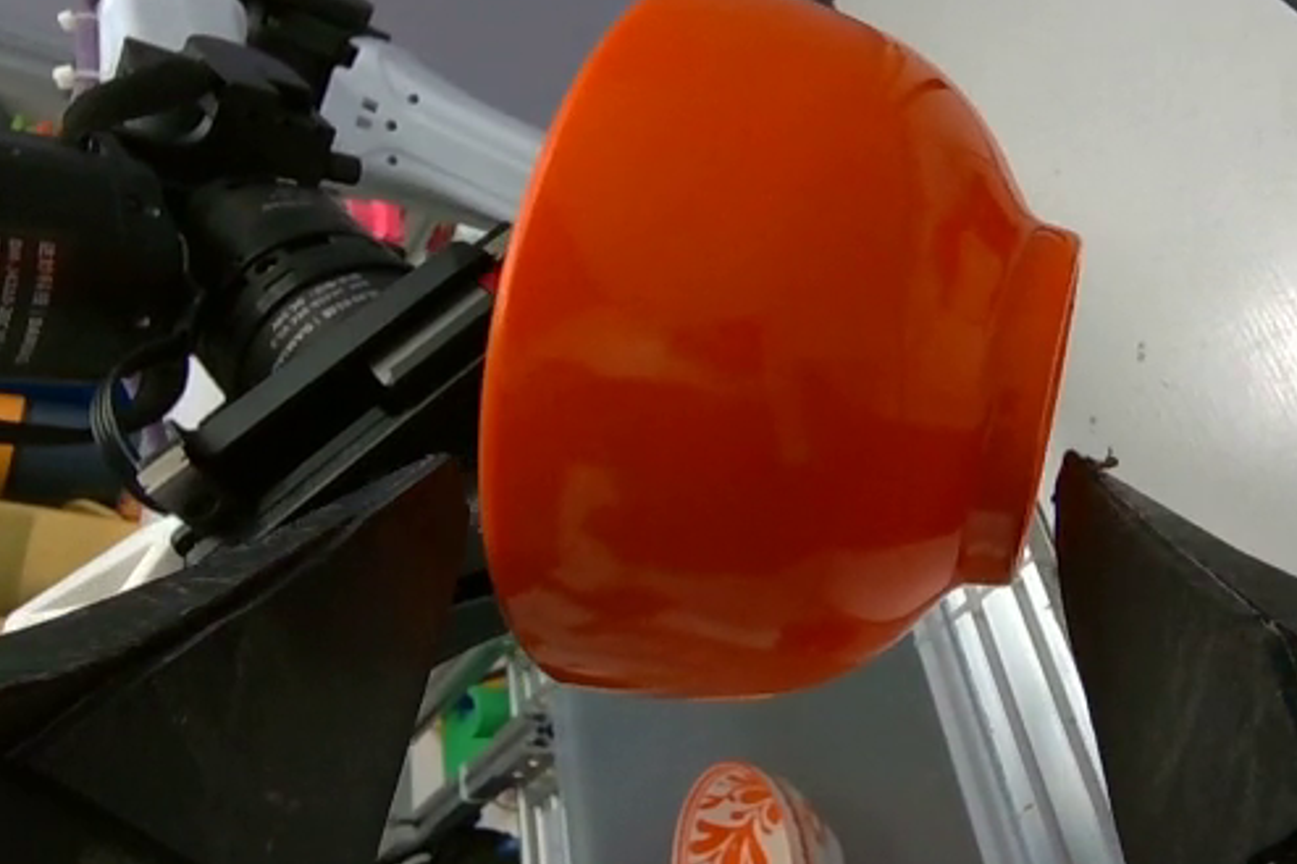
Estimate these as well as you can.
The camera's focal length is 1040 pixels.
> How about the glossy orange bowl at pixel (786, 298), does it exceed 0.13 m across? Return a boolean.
false
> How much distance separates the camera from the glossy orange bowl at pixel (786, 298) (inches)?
5
